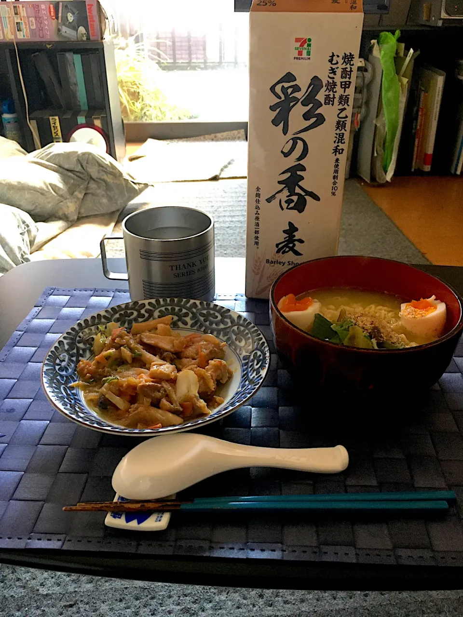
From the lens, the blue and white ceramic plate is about six hundred six millimetres away.
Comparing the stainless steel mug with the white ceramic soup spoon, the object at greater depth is the stainless steel mug.
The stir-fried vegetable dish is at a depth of five hundred thirty-four millimetres.
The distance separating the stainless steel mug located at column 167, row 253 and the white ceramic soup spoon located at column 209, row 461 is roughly one hundred eighty-eight millimetres.
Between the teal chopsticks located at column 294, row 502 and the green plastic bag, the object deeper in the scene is the green plastic bag.
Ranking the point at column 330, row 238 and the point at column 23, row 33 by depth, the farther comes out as the point at column 23, row 33.
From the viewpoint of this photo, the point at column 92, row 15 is one thousand seven hundred four millimetres away.
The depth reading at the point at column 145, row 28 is two thousand three hundred twelve millimetres.
